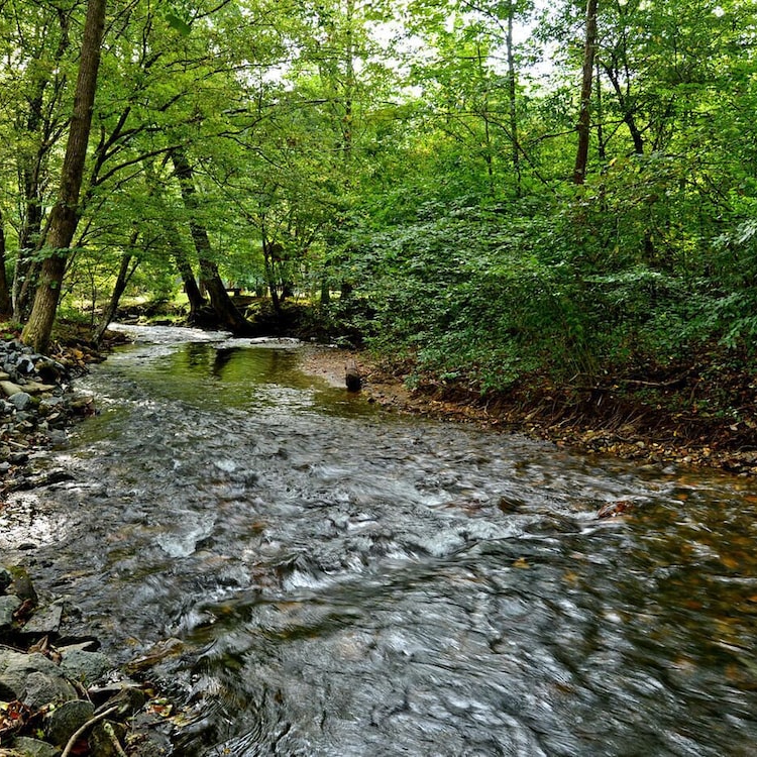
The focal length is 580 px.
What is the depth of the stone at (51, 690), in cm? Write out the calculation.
Edges: (19, 700), (72, 686)
Actual size: about 24.3 cm
Size in the image = sqrt((72 - 19)^2 + (700 - 686)^2) = 55 px
Distance = focal length * actual size / size in the image = 580 * 24.3 / 55 = 256.3 cm
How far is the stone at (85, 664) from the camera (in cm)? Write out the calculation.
Edges: (58, 663), (109, 670)
Actual size: about 25.5 cm
Size in the image = sqrt((109 - 58)^2 + (670 - 663)^2) = 51 px
Distance = focal length * actual size / size in the image = 580 * 25.5 / 51 = 290.0 cm
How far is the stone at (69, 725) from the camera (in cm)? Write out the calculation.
Edges: (86, 700), (47, 740)
Actual size: about 22.4 cm
Size in the image = sqrt((86 - 47)^2 + (740 - 700)^2) = 56 px
Distance = focal length * actual size / size in the image = 580 * 22.4 / 56 = 232.0 cm
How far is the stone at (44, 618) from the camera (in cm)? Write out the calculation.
Edges: (20, 631), (62, 611)
Actual size: about 26.3 cm
Size in the image = sqrt((62 - 20)^2 + (631 - 611)^2) = 47 px
Distance = focal length * actual size / size in the image = 580 * 26.3 / 47 = 324.6 cm
